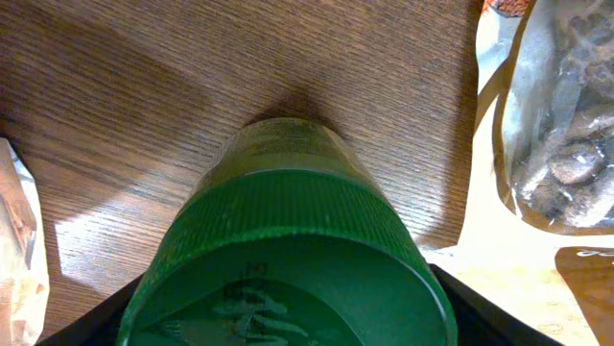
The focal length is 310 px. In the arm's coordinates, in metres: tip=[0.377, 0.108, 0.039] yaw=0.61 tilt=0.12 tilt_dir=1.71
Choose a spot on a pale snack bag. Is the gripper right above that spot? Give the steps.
Pale snack bag: pixel (24, 277)
Where the gripper would land: (300, 210)
Error right in the image ≈ -0.120 m
Error up in the image ≈ -0.025 m
Image right, in the arm's axes = (cos(yaw), sin(yaw)) = (cos(0.61), sin(0.61)) = (0.820, 0.573)
Image up, in the arm's axes = (-sin(yaw), cos(yaw)) = (-0.573, 0.820)
Move = error right × image right + error up × image up = -0.120 × (0.820, 0.573) + (-0.025) × (-0.573, 0.820) = (-0.084, -0.089) m
New position = tip + move = (0.377, 0.108) + (-0.084, -0.089) = (0.293, 0.019) m
Distance to move = √((-0.084)² + (-0.089)²) = 0.122 m
Lined up (within 0.02 m)? 0.122 ≥ 0.02, so no
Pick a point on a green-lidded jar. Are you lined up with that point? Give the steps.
Green-lidded jar: pixel (289, 265)
Where the gripper would land: (300, 210)
Error right in the image ≈ -0.005 m
Error up in the image ≈ 0.034 m (as if seen from straight overhead; perspective puts the point's pixel below the landing spot)
Image right, in the arm's axes = (cos(yaw), sin(yaw)) = (cos(0.61), sin(0.61)) = (0.820, 0.573)
Image up, in the arm's axes = (-sin(yaw), cos(yaw)) = (-0.573, 0.820)
Move = error right × image right + error up × image up = -0.005 × (0.820, 0.573) + 0.034 × (-0.573, 0.820) = (-0.024, 0.025) m
New position = tip + move = (0.377, 0.108) + (-0.024, 0.025) = (0.353, 0.133) m
Distance to move = √((-0.024)² + 0.025²) = 0.035 m
Lined up (within 0.02 m)? 0.035 ≥ 0.02, so no
